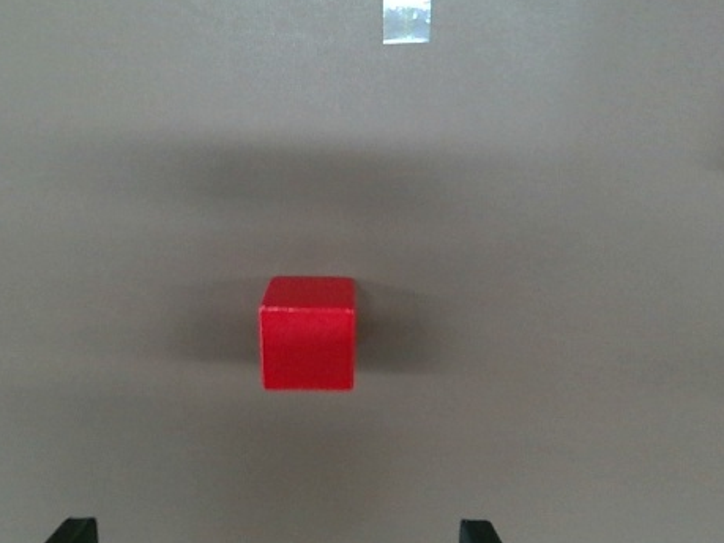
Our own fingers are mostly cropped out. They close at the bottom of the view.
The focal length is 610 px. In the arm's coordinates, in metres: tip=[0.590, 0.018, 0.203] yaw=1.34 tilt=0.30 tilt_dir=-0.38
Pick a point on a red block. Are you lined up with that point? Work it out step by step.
Red block: at (308, 311)
Where the gripper would land: (311, 307)
Gap right in the image ~ -0.001 m
Gap up in the image ~ 0.000 m
Image right, in the arm's axes = (cos(yaw), sin(yaw)) = (cos(1.34), sin(1.34)) = (0.229, 0.973)
Image up, in the arm's axes = (-sin(yaw), cos(yaw)) = (-0.973, 0.229)
Move = gap right * image right + gap up * image up = -0.001 * (0.229, 0.973) + 0.000 * (-0.973, 0.229) = (0.000, -0.001) m
New position = tip + move = (0.590, 0.018) + (0.000, -0.001) = (0.590, 0.017) m
Distance to move = sqrt(0.000**2 + (-0.001)**2) = 0.001 m
Lined up (within 0.02 m)? 0.001 < 0.02, so yes
